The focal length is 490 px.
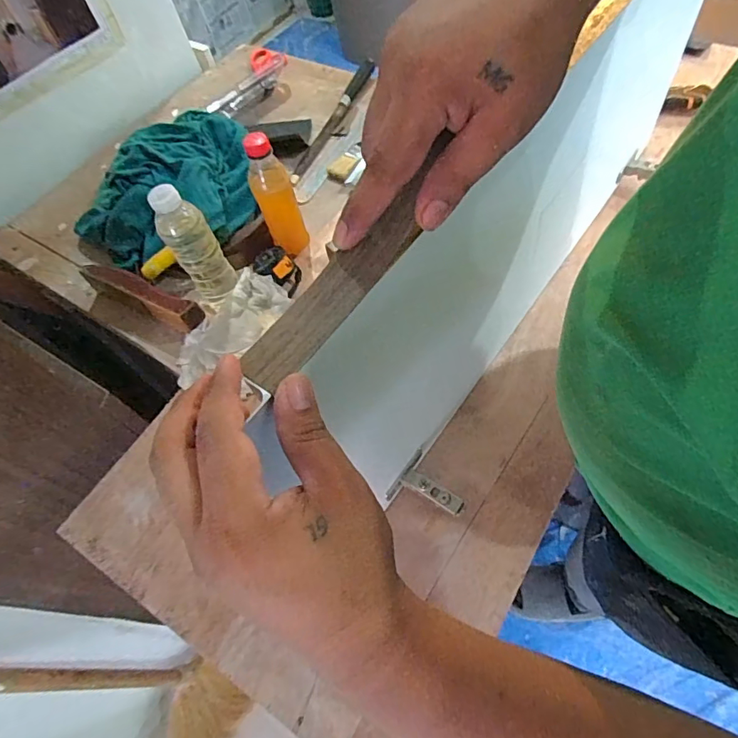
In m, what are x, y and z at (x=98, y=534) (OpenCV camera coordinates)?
(-0.295, 0.181, 0.561)

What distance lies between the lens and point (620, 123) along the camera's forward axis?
65.9 centimetres

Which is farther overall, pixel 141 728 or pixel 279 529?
pixel 141 728

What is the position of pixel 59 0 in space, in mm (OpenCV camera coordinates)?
(-497, -596, 829)

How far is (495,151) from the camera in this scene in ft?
0.766

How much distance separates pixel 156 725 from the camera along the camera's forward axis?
1119mm

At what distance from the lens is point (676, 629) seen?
41.3cm

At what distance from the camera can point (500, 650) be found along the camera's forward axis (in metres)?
0.229

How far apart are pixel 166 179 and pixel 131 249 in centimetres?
11.2

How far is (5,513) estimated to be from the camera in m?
0.603

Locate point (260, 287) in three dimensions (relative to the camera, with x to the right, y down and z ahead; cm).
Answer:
(-14.3, -10.9, 66.7)

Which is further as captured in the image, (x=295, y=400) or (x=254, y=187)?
(x=254, y=187)

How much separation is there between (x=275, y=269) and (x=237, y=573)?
1.709 ft

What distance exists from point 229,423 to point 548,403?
0.427 meters

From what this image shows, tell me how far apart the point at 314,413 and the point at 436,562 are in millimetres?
316

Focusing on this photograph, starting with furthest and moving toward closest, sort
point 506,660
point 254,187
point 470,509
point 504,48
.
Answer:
point 254,187 > point 470,509 > point 506,660 > point 504,48

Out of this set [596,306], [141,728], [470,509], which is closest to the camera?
[596,306]

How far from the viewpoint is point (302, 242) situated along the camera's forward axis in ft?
2.366

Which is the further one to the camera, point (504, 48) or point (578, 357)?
point (578, 357)

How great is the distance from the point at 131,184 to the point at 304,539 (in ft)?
2.214

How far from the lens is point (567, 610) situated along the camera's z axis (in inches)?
41.70

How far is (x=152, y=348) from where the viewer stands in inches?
27.02

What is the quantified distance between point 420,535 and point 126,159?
64.4cm
